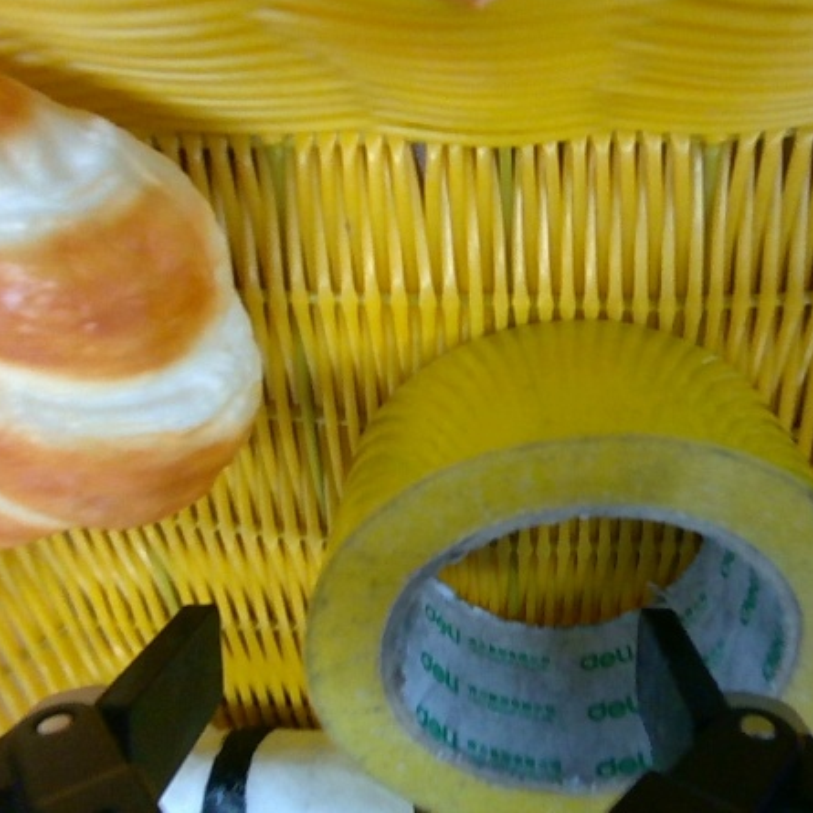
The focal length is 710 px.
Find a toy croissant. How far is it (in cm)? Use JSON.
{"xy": [55, 302], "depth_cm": 10.6}
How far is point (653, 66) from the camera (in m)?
0.106
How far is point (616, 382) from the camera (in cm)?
13.3
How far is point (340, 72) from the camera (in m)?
0.110
